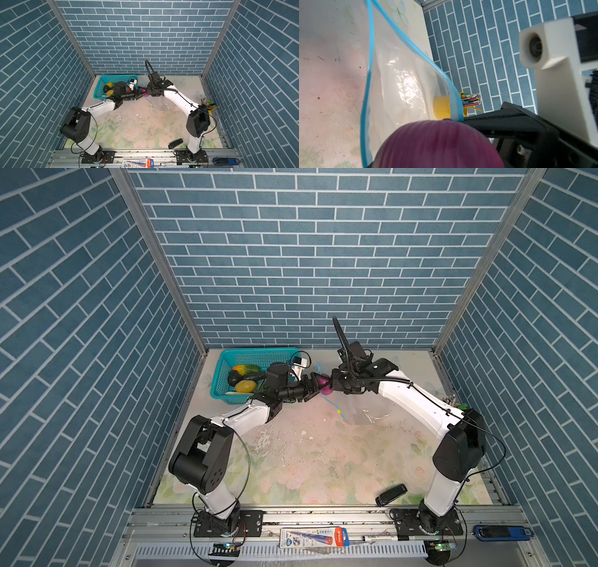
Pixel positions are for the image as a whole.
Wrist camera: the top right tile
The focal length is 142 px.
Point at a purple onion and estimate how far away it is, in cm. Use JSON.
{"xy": [437, 158], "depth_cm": 6.3}
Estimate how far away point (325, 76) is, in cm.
23.1
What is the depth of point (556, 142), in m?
0.09
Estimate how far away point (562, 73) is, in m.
0.09
